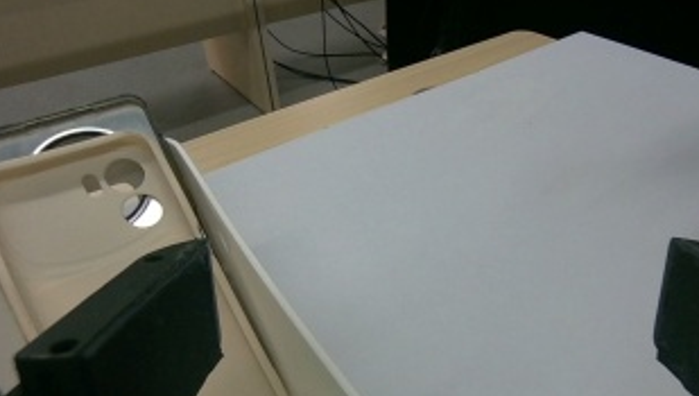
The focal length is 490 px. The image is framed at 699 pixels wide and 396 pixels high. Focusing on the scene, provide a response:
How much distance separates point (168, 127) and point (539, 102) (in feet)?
5.48

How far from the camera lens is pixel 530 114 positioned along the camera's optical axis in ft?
1.55

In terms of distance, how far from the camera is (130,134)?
0.26m

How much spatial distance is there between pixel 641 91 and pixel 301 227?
39.3 centimetres

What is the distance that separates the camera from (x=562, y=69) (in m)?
0.55

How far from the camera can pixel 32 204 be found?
0.25 meters

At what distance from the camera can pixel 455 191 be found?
15.11 inches

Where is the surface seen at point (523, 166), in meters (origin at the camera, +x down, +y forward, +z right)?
(-0.027, 0.405, 0.147)

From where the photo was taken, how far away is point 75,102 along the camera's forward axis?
2.13 meters

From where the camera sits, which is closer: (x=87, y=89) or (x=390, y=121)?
(x=390, y=121)

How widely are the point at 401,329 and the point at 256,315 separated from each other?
0.299 feet

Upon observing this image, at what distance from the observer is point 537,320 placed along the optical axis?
27.9cm

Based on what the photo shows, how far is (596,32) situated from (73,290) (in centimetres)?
131.4

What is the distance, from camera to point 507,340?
269mm

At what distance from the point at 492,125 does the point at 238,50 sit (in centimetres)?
162.0

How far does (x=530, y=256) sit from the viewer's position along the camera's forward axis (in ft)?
1.05

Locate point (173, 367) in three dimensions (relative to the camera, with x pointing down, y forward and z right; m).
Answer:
(0.027, 0.080, -0.028)

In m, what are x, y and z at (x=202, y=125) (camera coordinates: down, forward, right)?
(-0.266, 1.905, -0.540)

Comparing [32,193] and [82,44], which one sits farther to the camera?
[82,44]

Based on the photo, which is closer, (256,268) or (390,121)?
(256,268)

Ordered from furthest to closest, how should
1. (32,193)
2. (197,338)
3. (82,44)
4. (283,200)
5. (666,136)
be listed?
(82,44)
(666,136)
(283,200)
(32,193)
(197,338)

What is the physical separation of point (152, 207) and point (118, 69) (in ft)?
7.83

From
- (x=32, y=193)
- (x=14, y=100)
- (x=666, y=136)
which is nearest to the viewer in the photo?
(x=32, y=193)
